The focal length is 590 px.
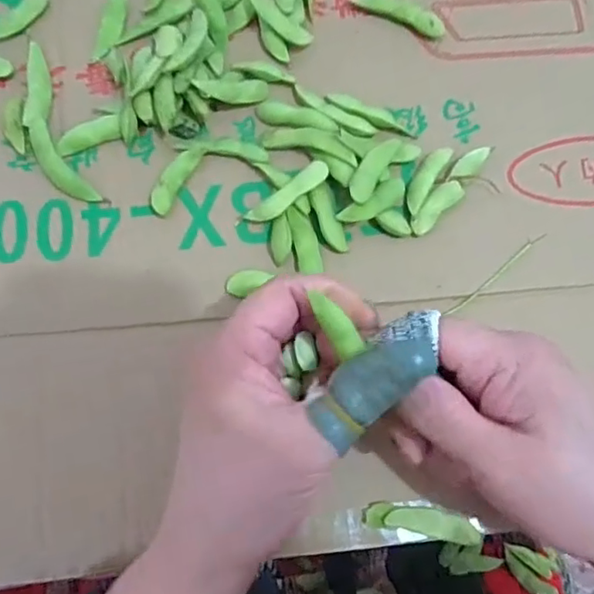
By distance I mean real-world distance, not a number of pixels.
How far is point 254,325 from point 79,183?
0.146 metres

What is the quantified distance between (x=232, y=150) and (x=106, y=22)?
0.361 ft

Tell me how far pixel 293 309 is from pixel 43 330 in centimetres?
13.6

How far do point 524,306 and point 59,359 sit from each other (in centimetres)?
23.7

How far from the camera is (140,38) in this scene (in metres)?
0.333

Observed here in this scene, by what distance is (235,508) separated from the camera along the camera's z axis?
0.677 feet

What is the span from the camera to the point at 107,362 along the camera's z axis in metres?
0.287

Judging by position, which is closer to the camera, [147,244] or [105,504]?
[105,504]

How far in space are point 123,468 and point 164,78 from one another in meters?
0.204

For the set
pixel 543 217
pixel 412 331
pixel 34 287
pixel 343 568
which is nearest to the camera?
pixel 412 331

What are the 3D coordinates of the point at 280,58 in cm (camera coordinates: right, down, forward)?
(-1.0, -13.7, 33.8)

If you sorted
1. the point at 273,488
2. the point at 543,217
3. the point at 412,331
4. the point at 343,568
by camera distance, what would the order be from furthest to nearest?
the point at 343,568
the point at 543,217
the point at 412,331
the point at 273,488

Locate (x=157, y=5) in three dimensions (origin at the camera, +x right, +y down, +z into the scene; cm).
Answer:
(-8.1, -16.9, 34.1)

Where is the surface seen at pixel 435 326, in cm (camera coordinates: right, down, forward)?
(5.5, 1.2, 23.5)

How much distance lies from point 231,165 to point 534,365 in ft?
0.620

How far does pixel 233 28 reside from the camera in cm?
34.3

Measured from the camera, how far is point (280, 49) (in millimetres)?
338

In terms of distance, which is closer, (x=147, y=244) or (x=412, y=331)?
(x=412, y=331)

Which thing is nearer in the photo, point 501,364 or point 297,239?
point 501,364

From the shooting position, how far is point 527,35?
36.0 centimetres

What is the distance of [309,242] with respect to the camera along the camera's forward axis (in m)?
0.309

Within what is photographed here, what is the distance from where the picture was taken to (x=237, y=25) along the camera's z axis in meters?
0.344

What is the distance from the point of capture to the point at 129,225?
310 mm
